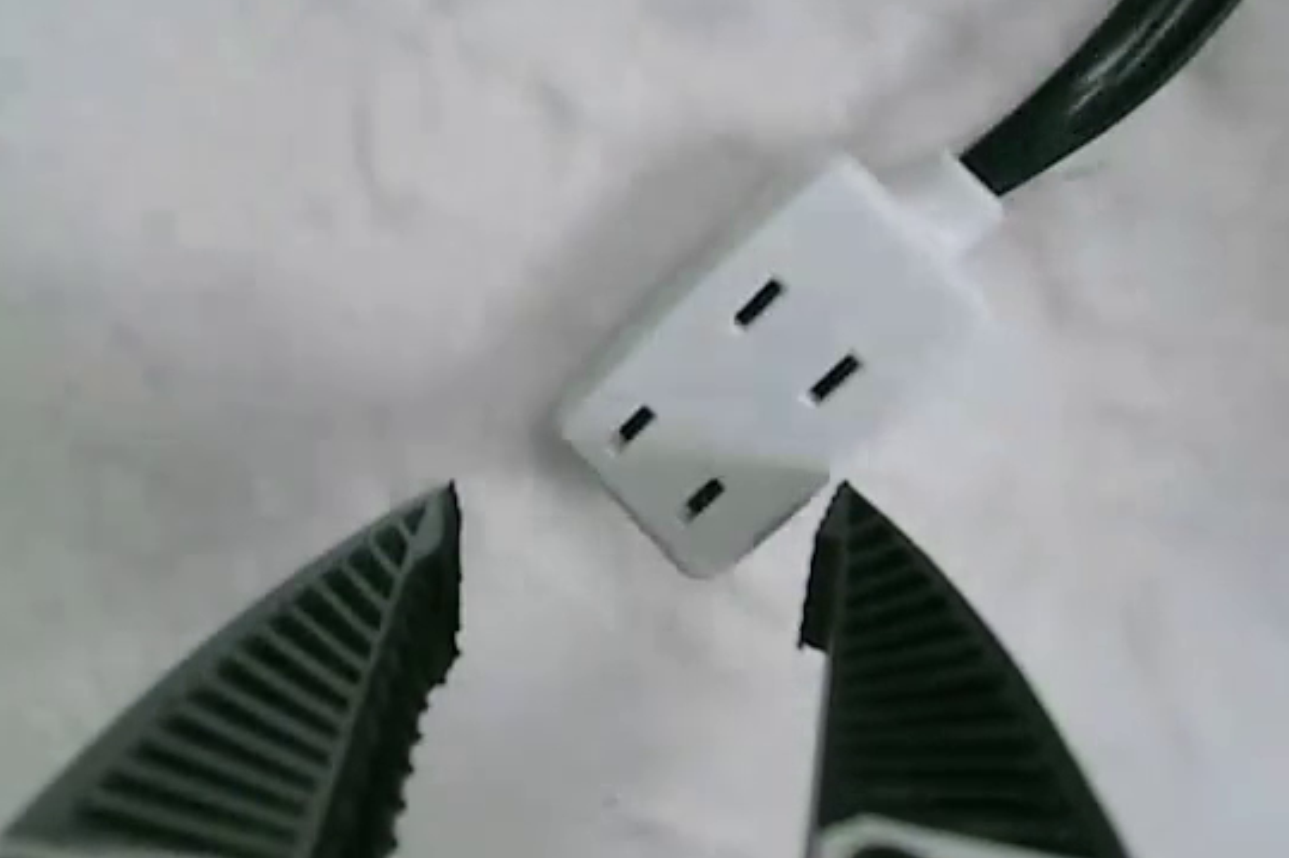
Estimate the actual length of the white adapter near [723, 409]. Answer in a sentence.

The span of the white adapter near [723, 409] along its longest direction is 5.9 cm.

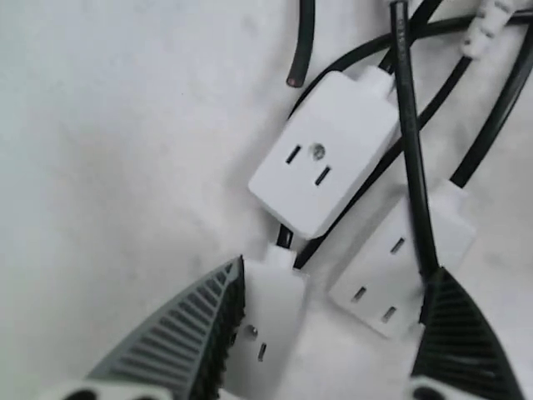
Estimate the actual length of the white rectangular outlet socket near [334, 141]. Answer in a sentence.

The span of the white rectangular outlet socket near [334, 141] along its longest direction is 4.8 cm.

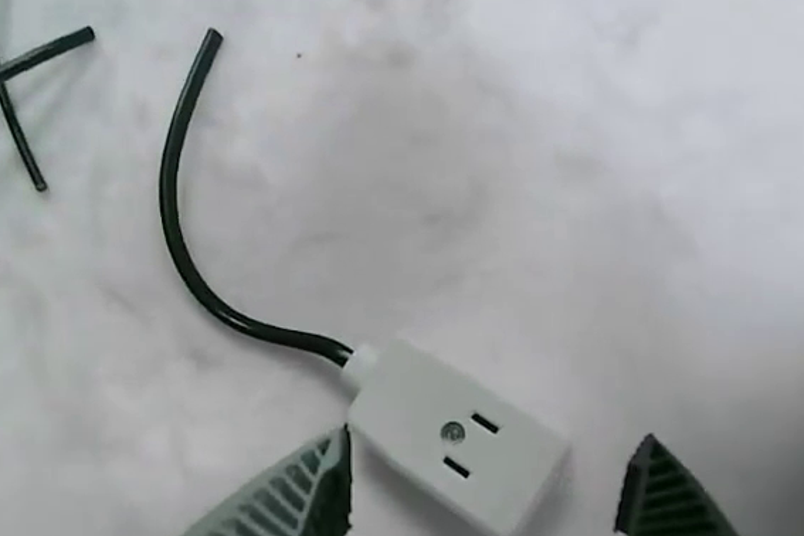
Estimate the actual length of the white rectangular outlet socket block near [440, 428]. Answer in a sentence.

The span of the white rectangular outlet socket block near [440, 428] along its longest direction is 5.1 cm.

